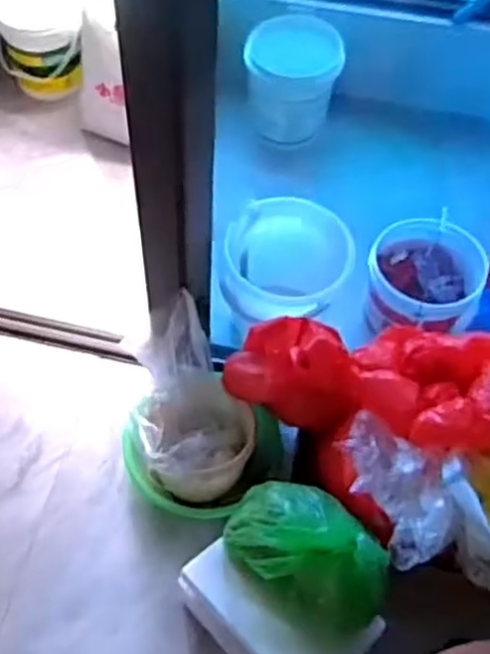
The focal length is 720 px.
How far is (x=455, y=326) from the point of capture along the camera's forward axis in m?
1.68

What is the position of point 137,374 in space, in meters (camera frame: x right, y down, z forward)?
(-0.256, 0.116, 1.682)

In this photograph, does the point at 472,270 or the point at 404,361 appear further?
the point at 472,270

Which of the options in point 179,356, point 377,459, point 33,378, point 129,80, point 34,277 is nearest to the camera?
point 129,80

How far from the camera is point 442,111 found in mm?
2158

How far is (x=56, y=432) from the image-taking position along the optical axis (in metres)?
1.62

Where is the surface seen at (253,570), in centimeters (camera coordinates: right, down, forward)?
(1.5, 42.2, 120.7)

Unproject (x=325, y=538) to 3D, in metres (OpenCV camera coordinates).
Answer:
(0.129, 0.342, 1.140)

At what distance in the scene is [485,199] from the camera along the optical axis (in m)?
2.00

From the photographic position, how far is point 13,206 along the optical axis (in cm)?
202.2

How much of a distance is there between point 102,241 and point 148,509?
0.89 metres

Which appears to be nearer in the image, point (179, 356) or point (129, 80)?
point (129, 80)

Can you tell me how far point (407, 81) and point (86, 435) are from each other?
4.347ft

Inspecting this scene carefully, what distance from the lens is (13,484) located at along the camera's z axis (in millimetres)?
1543

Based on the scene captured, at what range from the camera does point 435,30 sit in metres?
2.06

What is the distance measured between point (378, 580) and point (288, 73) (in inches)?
55.39

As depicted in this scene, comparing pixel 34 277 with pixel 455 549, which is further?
pixel 34 277

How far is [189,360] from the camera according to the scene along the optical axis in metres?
1.47

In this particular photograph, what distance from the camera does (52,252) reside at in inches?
79.70

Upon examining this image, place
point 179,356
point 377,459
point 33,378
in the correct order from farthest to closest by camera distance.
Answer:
point 33,378, point 179,356, point 377,459

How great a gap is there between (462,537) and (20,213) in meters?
1.45

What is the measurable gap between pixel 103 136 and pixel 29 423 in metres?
0.90

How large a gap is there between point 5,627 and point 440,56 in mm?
1825
